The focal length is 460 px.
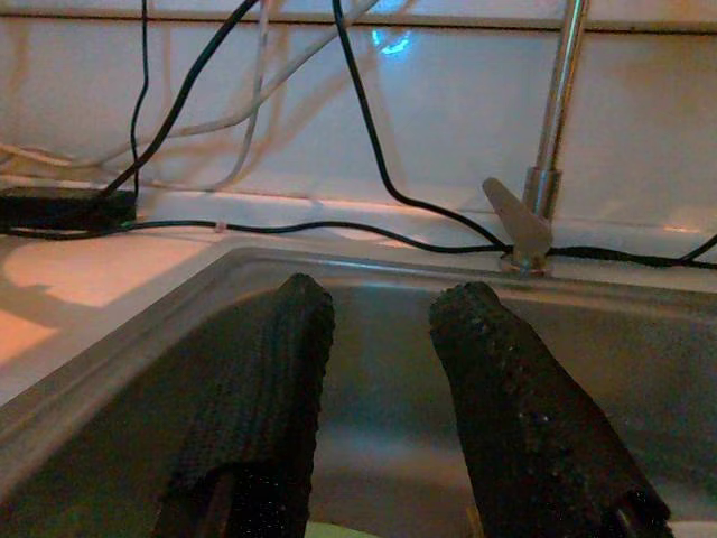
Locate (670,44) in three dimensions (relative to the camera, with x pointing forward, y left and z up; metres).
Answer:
(0.363, -0.256, 0.178)

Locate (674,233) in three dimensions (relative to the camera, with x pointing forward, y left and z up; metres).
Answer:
(0.410, -0.294, 0.027)

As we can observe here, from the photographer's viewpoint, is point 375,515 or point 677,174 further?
point 677,174

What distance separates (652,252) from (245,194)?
400 millimetres

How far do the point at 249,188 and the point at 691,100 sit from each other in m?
0.409

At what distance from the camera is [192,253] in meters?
0.402

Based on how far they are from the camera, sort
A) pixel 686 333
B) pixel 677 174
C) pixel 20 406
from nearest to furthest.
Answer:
pixel 20 406 < pixel 686 333 < pixel 677 174

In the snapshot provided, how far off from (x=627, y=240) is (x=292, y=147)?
0.331 m

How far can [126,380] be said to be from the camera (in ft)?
0.750

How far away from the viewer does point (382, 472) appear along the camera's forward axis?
37.8 cm

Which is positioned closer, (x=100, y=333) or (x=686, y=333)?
(x=100, y=333)

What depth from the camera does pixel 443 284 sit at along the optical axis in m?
0.368

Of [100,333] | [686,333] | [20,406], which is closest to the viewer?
[20,406]

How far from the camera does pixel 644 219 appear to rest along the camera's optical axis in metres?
0.416

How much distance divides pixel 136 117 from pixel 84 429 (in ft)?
1.070

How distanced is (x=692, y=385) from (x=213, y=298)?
36.6 cm

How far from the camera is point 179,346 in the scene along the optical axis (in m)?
0.271

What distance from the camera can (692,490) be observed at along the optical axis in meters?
0.350

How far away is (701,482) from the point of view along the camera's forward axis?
34.9cm

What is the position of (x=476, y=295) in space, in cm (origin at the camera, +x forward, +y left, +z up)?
(9.2, -2.5, -0.7)

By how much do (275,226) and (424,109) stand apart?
18.5cm

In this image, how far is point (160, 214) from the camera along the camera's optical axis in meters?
0.474

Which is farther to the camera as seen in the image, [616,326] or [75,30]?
[75,30]
